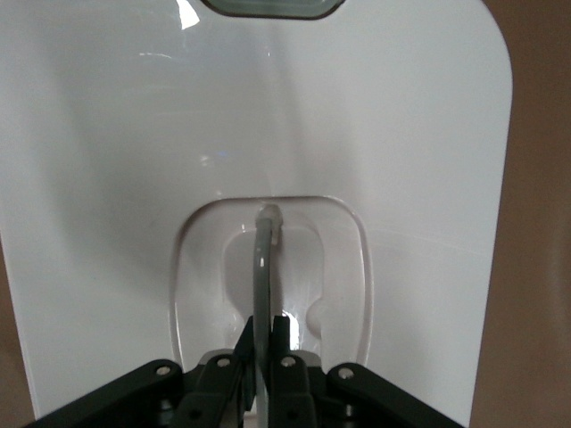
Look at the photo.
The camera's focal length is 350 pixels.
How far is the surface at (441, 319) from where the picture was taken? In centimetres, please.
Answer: 17.6 centimetres
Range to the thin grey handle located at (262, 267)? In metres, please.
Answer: 0.135 metres
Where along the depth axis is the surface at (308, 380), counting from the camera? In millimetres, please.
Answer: 109 millimetres
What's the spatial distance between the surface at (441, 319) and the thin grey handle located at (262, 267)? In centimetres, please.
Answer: 10.3 centimetres
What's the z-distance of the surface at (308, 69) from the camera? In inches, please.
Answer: 5.8 inches
